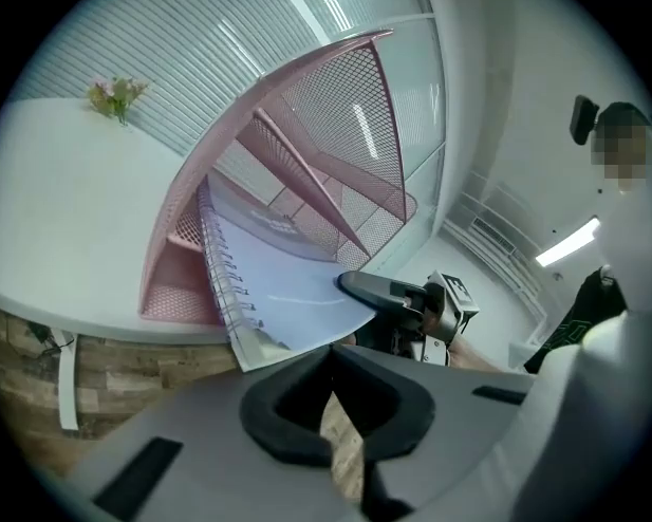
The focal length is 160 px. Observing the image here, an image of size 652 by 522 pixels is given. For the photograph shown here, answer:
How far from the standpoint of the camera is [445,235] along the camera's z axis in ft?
8.598

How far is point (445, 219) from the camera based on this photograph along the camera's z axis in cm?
237.3

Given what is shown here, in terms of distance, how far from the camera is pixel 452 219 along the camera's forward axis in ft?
7.693

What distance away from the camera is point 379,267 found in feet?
6.946

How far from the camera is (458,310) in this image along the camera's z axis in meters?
0.148

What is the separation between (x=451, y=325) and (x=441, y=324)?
0.047ft

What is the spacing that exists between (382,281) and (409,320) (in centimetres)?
5.8

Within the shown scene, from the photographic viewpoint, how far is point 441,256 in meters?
2.583

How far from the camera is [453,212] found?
2.352 meters

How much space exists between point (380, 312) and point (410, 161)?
1278 mm

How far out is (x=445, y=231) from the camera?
262.9cm

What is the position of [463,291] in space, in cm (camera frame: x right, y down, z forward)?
(19.0, 4.1, 17.8)

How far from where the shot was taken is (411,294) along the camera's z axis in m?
0.172

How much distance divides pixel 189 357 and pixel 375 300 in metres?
0.990

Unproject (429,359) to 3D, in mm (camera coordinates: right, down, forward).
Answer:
(115, 110, 141)

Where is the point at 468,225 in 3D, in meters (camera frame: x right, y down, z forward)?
(2.459, -0.621, 2.178)
